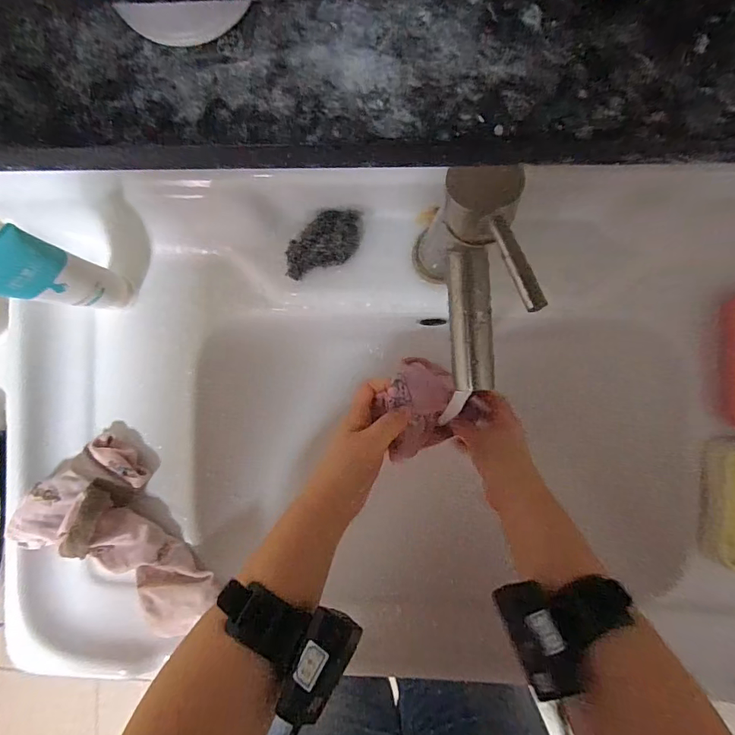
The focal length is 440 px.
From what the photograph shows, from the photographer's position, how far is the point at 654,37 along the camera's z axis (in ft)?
0.392

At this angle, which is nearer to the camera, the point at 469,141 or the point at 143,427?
the point at 469,141

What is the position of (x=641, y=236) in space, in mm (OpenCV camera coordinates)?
(256, -123, 421)

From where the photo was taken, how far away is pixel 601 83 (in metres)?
0.120

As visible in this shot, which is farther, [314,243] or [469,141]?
[314,243]

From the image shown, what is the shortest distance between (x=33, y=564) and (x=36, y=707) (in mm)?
1458

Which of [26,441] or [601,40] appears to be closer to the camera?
[601,40]

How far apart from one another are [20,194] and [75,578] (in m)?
0.369

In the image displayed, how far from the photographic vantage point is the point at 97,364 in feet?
1.420

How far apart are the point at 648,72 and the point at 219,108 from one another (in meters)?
0.118

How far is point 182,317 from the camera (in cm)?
43.6

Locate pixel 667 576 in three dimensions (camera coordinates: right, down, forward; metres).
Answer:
(0.282, 0.197, 0.436)

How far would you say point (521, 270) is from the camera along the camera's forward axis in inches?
9.67

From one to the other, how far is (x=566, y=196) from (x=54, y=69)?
416mm

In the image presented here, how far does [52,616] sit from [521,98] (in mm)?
545

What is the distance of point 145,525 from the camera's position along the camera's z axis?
1.368ft

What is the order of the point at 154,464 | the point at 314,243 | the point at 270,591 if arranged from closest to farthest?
the point at 270,591 < the point at 314,243 < the point at 154,464

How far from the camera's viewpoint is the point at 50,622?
1.332 feet

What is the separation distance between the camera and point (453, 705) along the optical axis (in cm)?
48.6

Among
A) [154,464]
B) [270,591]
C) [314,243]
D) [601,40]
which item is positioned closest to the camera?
[601,40]

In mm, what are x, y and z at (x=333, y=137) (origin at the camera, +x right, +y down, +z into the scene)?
(-10, -66, 122)

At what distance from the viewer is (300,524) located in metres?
0.349

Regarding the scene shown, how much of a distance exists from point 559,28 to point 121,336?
0.443 m
